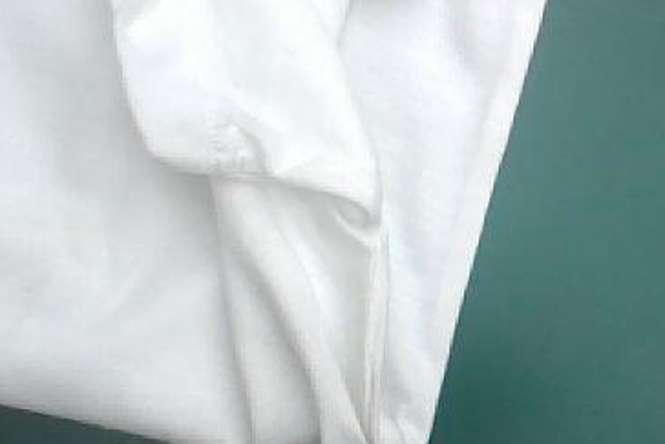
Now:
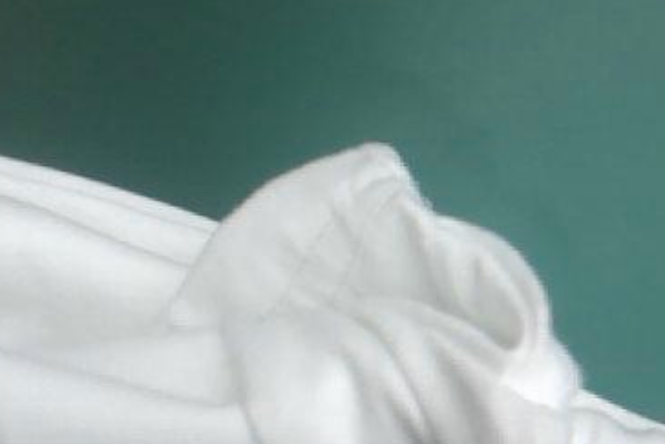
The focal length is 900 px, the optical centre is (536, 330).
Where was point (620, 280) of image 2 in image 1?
out of view
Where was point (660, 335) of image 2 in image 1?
out of view
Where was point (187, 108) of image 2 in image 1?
out of view
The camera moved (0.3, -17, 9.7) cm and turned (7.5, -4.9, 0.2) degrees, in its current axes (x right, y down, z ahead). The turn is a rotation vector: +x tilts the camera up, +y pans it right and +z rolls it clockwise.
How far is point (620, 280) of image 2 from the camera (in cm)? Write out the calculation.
Match in image 1: out of view, so can't triangulate
Depth ≈ 18.7 cm
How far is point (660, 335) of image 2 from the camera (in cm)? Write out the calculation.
Match in image 1: out of view, so can't triangulate
Depth ≈ 18.6 cm
